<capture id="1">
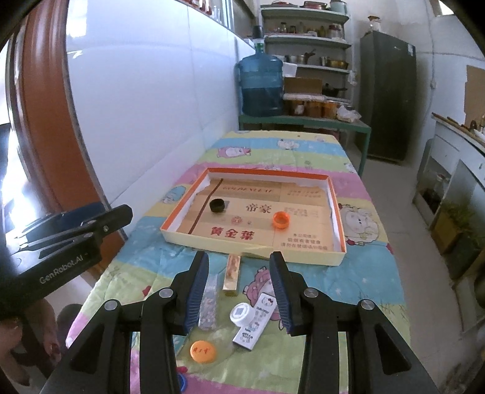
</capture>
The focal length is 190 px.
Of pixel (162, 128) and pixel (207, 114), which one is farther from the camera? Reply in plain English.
Pixel (207, 114) is farther.
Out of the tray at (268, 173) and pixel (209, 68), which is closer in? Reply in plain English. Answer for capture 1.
That's the tray at (268, 173).
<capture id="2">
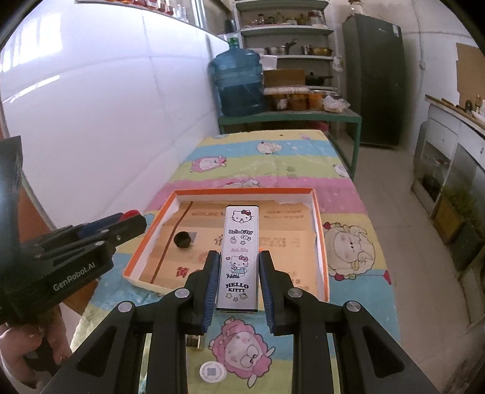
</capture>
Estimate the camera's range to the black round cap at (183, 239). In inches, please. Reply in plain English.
12.4 in, roughly.
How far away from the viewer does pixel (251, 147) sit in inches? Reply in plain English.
Looks like 24.6 in.
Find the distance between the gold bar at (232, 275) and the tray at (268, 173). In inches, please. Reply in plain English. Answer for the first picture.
They're about 10.6 in apart.
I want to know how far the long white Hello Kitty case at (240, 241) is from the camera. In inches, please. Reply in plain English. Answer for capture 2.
Roughly 4.9 in from the viewpoint.
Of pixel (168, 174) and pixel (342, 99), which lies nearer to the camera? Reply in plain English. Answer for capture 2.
pixel (168, 174)
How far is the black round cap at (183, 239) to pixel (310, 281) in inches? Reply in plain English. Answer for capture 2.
Close to 8.6 in.
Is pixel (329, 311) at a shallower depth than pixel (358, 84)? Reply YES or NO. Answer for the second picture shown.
YES
